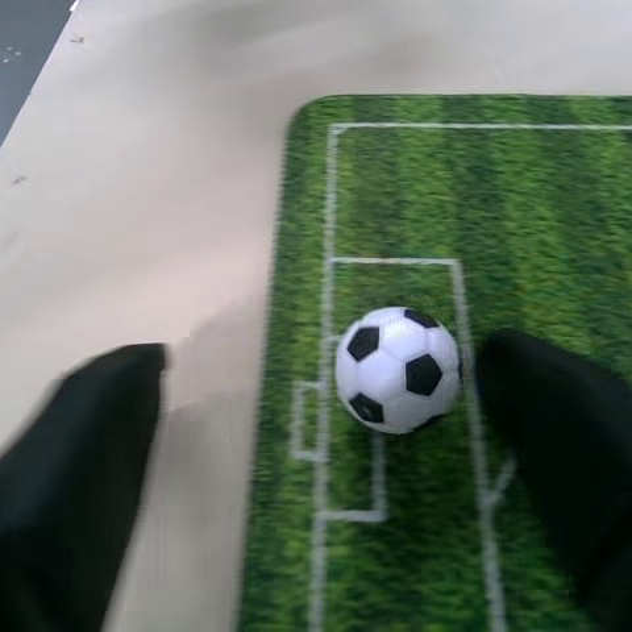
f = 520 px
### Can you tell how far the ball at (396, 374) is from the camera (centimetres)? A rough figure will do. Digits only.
8

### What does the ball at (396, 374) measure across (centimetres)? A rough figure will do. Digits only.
2

